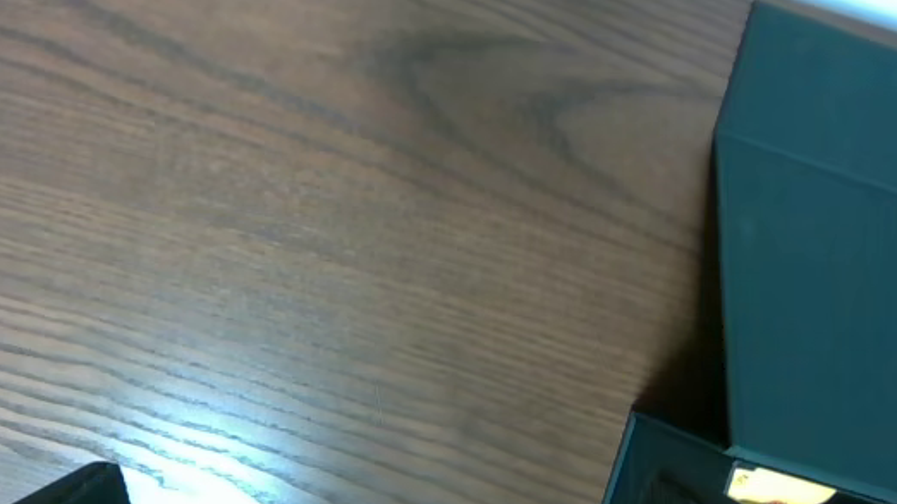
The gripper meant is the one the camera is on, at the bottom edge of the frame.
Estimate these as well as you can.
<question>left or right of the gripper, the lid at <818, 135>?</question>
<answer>right</answer>
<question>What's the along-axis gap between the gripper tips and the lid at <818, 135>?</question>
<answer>approx. 255 mm</answer>
